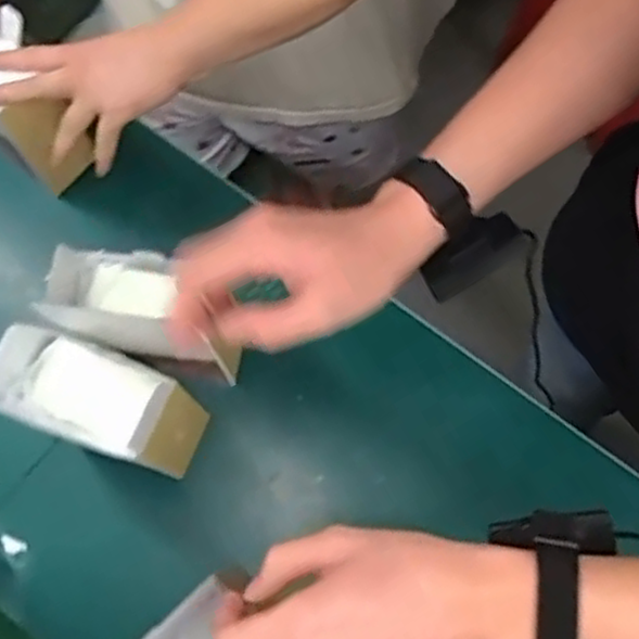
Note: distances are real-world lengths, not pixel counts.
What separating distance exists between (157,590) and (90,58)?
18.55 inches

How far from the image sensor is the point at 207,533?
2.440 ft

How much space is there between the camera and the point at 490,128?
48.5 centimetres

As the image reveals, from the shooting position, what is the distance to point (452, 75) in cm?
153.0

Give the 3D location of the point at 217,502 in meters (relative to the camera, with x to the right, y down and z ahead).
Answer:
(-0.093, 0.169, 0.751)

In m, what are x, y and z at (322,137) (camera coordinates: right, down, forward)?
(0.005, -0.226, 0.964)

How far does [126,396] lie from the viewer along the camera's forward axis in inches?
23.91

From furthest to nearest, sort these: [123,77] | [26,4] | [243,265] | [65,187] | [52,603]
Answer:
[26,4] → [65,187] → [52,603] → [123,77] → [243,265]

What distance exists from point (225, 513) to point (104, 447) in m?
0.199

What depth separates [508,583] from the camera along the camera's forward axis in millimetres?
402

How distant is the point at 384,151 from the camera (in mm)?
1072

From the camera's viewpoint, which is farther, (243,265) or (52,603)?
(52,603)

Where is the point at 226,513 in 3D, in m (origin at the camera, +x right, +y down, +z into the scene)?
(-0.085, 0.178, 0.749)

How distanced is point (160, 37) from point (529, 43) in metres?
0.316

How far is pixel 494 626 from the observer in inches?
15.84

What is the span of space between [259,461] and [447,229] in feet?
1.191

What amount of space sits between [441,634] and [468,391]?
36.4 centimetres

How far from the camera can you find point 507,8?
1.512m

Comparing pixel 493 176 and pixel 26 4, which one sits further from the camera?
pixel 26 4

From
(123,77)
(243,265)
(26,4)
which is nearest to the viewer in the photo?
(243,265)

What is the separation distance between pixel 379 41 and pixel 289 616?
2.139 ft

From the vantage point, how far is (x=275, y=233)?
1.463 feet
